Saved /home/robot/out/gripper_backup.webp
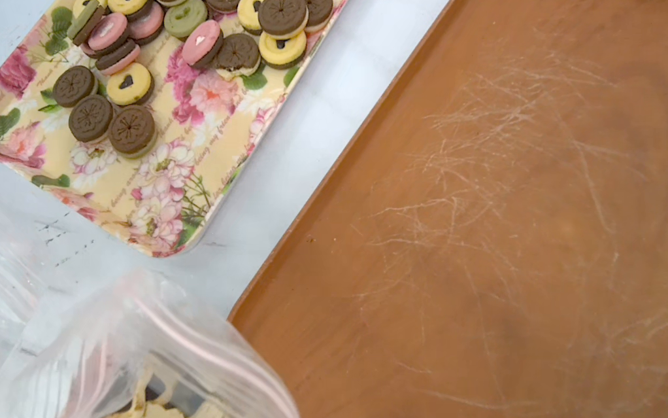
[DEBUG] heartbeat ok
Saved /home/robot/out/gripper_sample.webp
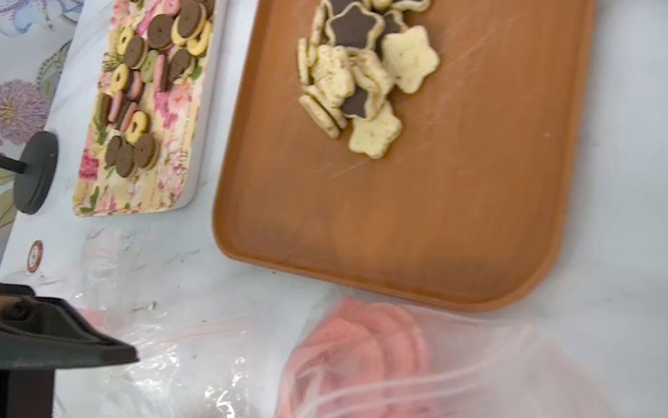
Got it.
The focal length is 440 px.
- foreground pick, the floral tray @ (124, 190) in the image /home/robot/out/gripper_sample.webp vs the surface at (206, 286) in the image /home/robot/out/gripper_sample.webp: the surface at (206, 286) in the image /home/robot/out/gripper_sample.webp
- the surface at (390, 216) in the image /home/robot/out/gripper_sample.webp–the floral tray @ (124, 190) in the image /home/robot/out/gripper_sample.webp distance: 0.302 m
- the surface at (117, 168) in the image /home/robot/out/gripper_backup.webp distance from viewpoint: 0.270 m
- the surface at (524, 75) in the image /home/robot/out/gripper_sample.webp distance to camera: 0.213 m
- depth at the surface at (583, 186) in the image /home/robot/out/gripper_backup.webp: 0.226 m
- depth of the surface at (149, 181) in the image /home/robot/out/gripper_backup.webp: 0.262 m
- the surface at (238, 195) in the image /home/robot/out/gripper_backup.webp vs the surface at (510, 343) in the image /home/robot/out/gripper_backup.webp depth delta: 0.052 m
